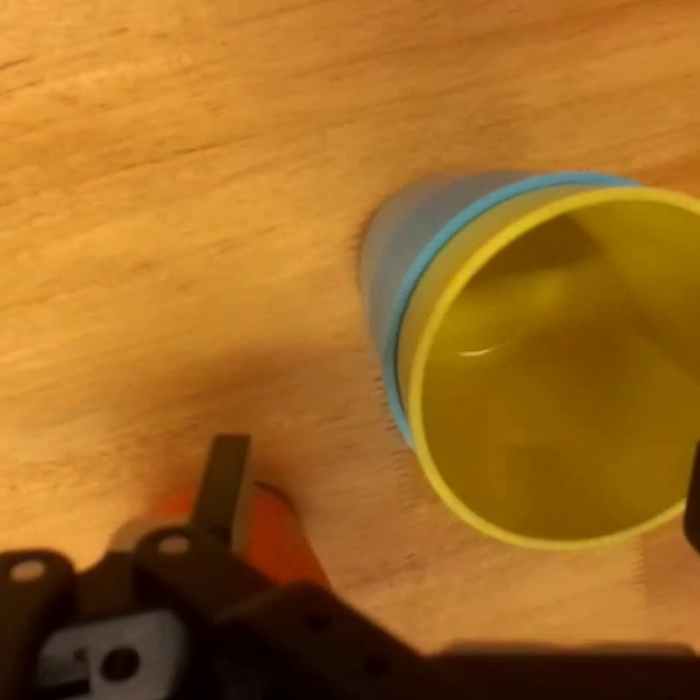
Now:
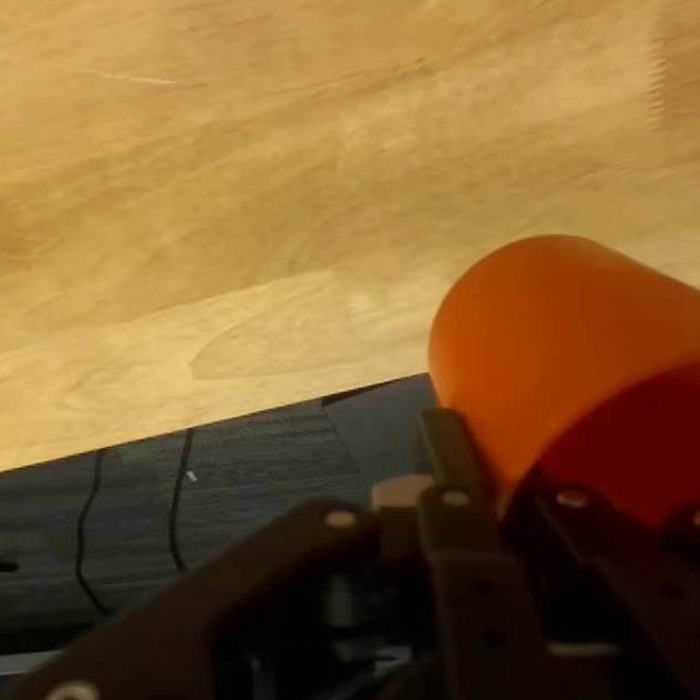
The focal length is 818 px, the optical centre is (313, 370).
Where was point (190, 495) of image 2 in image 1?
out of view
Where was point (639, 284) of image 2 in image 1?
moved
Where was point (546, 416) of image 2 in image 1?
moved
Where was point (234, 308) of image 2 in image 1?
out of view
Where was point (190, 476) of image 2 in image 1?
out of view
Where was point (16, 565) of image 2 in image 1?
out of view
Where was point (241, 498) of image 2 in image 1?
out of view
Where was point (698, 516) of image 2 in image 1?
on the gripper
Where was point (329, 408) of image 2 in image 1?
out of view
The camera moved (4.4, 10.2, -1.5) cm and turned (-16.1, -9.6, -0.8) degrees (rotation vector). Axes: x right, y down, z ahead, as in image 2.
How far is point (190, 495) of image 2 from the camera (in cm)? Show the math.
In image 1: out of view, so can't triangulate
Estimated depth: about 138.2 cm
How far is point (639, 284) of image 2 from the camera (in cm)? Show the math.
In image 1: it moved, so can't triangulate
Estimated depth: about 15.9 cm
